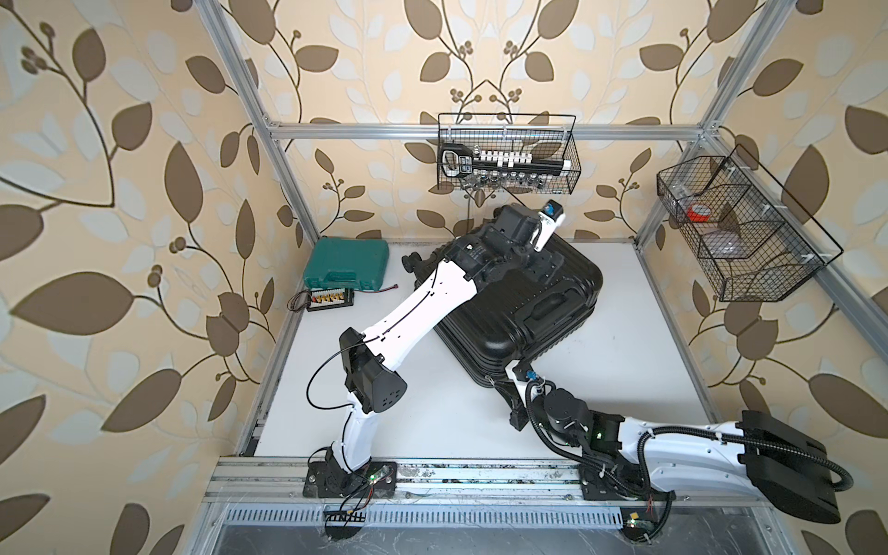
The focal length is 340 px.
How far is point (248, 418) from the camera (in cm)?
89.7
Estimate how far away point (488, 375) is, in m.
0.805
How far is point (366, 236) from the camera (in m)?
1.270
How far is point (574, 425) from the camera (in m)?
0.586
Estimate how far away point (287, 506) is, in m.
0.731
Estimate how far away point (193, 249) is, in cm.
71.4
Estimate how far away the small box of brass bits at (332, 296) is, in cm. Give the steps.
Endpoints: (309, 300), (354, 293)
Physical size ≈ 13.8 cm
Apparent size = √((354 − 309)² + (300 − 293)²) = 46 px
Depth = focal length × physical size / apparent size = 340 × 13.8 / 46 = 102.0 cm
